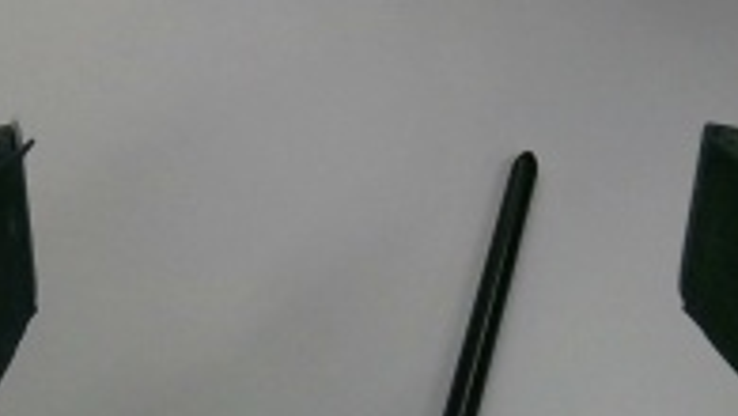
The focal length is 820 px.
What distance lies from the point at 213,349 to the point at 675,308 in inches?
4.53

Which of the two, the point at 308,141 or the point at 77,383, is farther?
the point at 308,141

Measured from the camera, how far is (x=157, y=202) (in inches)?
8.82

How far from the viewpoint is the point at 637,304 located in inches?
8.57

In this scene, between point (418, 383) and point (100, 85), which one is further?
point (100, 85)

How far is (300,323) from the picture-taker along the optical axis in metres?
0.207

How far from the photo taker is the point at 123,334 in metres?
0.201

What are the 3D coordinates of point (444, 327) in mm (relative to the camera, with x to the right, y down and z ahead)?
(18, 29, 210)

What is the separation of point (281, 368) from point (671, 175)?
124 millimetres

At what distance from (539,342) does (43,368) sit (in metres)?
0.120

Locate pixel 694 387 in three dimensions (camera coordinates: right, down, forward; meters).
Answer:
(0.075, 0.041, 0.206)

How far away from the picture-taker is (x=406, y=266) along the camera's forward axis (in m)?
0.219

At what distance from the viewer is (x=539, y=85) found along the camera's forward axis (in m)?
0.260

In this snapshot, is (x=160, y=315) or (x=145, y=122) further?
(x=145, y=122)

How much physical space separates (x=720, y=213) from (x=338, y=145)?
154 millimetres

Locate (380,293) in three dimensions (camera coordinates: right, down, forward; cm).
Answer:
(0.2, 2.1, 21.4)

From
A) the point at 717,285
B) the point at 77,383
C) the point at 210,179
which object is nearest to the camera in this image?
the point at 717,285

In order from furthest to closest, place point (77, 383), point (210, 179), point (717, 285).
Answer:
point (210, 179)
point (77, 383)
point (717, 285)

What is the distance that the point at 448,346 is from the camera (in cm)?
20.7

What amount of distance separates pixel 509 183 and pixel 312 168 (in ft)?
0.179

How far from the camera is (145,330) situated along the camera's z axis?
0.202 meters

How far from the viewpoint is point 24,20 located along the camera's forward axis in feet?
0.858
